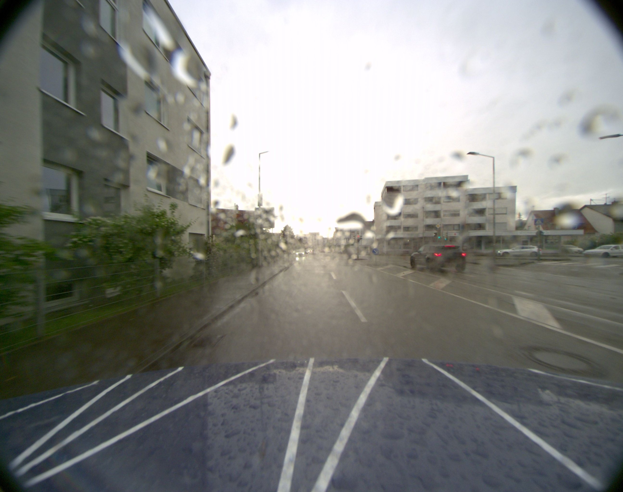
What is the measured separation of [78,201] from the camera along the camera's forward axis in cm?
580

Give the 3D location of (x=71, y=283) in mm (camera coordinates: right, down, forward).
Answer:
(-6136, 896, 5575)

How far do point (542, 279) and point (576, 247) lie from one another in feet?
128

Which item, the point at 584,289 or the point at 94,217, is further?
the point at 584,289

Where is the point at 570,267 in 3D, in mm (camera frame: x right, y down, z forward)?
(18210, 1381, 15461)

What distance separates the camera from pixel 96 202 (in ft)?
20.4

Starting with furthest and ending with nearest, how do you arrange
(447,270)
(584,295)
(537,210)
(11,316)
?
(537,210), (447,270), (584,295), (11,316)

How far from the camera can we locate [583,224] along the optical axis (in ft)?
163

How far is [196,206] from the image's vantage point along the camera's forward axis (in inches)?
453

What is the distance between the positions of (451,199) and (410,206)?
731 cm

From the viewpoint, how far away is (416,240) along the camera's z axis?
45.0 meters

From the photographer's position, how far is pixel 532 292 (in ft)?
24.3

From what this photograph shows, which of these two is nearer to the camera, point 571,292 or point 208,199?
point 571,292

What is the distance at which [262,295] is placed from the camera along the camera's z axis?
782cm

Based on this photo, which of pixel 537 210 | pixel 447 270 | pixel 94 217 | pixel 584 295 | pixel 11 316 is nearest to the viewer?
pixel 11 316

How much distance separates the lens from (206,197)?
12.5 m

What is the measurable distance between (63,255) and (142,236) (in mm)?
1370

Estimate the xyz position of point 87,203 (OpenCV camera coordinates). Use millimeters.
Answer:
(-6143, -1225, 5974)

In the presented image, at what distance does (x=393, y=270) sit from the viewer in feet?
47.4

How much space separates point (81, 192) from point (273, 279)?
7688mm

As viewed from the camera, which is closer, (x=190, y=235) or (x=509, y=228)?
(x=190, y=235)

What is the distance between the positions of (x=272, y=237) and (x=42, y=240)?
29.0m

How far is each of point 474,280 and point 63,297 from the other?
15.8 m
